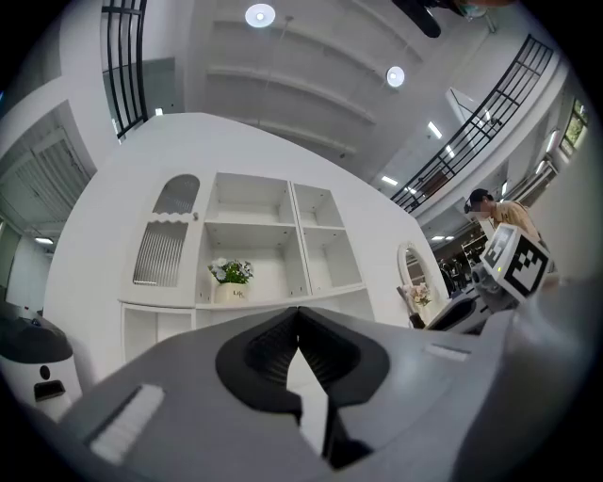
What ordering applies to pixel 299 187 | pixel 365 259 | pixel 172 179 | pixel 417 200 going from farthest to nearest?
pixel 417 200 > pixel 365 259 > pixel 299 187 > pixel 172 179

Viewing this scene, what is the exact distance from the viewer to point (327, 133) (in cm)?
406.2

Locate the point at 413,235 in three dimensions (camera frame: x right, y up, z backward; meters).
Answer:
(1.539, 0.038, -1.621)

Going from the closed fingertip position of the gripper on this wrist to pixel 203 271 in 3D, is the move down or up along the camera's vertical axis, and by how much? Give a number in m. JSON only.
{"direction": "down", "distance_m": 0.070}

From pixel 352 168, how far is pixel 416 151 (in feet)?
8.776

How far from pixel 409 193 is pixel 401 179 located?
1733 millimetres

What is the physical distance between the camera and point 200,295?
0.406 m

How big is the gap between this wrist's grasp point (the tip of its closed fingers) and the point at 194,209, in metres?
0.589

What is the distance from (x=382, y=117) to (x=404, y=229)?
450.3cm

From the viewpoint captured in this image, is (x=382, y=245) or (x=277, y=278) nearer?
(x=277, y=278)

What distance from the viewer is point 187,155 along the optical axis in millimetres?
894

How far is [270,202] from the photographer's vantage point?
2.970 feet

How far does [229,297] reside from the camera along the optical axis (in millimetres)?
445

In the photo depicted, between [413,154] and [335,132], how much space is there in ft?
10.417

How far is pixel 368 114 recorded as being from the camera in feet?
11.283

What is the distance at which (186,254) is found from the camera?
15.81 inches

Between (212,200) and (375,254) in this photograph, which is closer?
(212,200)

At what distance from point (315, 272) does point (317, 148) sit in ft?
16.576

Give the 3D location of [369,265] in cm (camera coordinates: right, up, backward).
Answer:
(54.2, -20.3, -101.6)

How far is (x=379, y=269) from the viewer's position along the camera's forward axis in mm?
1033

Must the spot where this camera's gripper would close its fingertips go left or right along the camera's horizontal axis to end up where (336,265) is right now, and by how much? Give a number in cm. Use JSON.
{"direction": "right", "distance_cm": 20.9}

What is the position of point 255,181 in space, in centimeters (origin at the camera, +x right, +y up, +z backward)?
(-23.8, 31.7, -73.5)

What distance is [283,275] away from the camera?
75.1 centimetres

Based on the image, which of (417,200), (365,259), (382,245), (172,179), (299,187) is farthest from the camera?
(417,200)

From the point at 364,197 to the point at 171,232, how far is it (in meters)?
1.697

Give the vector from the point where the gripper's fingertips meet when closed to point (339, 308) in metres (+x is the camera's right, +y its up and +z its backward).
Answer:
(0.230, -0.357, -0.660)

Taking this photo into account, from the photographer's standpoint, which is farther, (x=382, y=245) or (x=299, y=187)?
(x=382, y=245)
